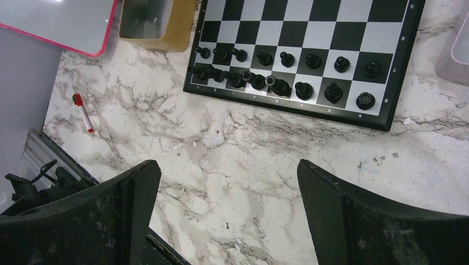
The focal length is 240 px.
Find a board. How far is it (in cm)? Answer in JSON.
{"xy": [362, 30], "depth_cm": 25.6}
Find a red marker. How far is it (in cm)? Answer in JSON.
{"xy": [77, 97], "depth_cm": 53.8}
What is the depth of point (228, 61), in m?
0.34
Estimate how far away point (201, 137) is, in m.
0.38
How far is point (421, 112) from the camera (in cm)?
24.2
